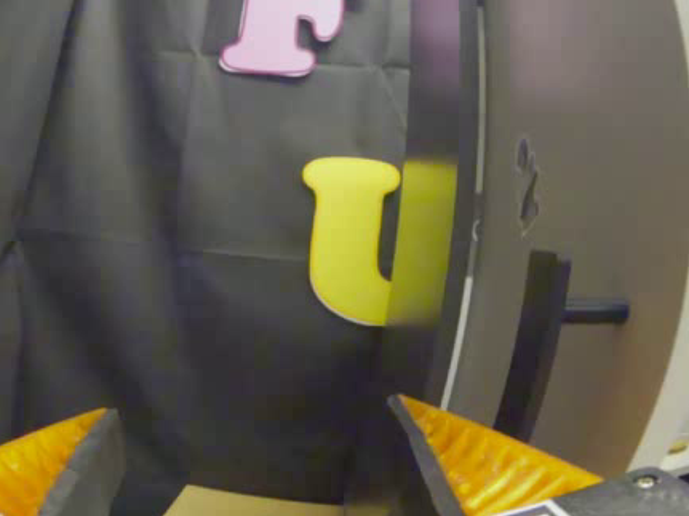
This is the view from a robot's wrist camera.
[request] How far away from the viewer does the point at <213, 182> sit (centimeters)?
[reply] 93.6
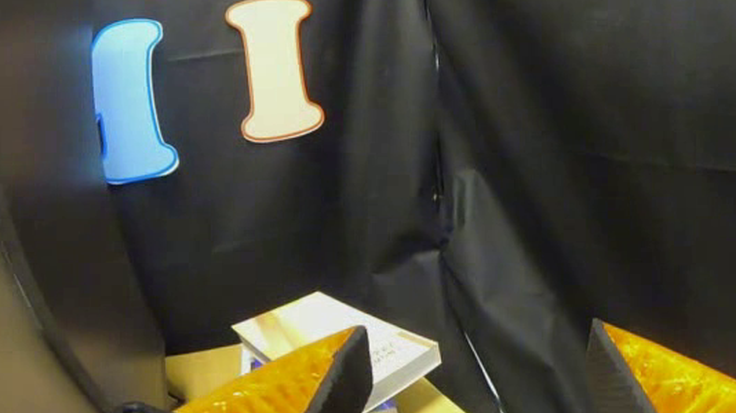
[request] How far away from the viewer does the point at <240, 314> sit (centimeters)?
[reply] 77.1
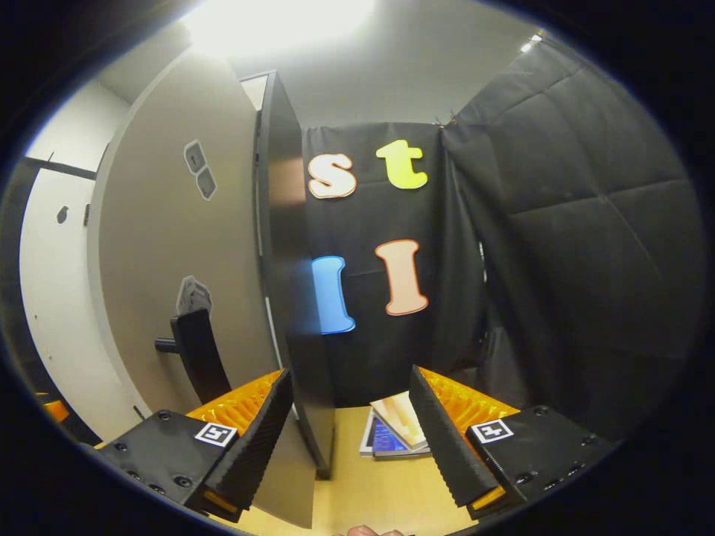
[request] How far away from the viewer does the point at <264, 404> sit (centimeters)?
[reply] 9.1
